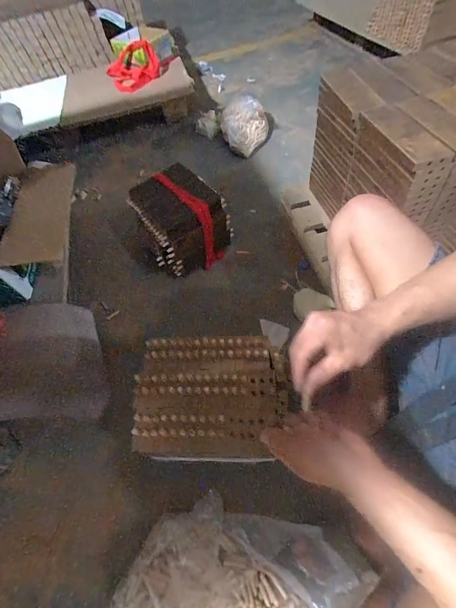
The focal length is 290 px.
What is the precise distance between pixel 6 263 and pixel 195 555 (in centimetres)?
71.4

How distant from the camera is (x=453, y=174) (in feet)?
1.595

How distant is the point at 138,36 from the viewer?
1.384m

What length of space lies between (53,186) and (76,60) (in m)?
1.086

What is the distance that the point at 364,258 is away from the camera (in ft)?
1.574

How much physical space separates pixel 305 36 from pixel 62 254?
1814mm

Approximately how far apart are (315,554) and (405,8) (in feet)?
5.758

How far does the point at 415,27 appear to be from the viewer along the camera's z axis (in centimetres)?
112.5

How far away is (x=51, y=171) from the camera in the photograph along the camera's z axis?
78.7 centimetres

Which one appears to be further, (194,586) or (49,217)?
(49,217)

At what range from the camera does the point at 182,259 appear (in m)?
0.841

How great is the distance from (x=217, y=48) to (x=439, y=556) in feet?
7.653

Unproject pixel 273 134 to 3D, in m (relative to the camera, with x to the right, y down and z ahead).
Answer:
(0.191, -0.711, 1.231)

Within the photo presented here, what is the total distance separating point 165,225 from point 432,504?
763mm

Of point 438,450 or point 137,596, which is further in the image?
point 137,596

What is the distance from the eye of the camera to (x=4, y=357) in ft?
1.985

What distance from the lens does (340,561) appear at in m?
0.404

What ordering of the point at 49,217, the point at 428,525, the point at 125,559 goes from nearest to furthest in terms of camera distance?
the point at 428,525 < the point at 125,559 < the point at 49,217

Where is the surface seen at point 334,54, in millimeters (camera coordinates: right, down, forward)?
(540, -1269, 1493)

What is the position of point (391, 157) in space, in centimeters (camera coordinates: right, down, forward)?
(28.3, -25.4, 50.8)

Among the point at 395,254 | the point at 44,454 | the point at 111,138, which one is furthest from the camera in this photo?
the point at 111,138

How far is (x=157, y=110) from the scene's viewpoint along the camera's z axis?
1249 millimetres
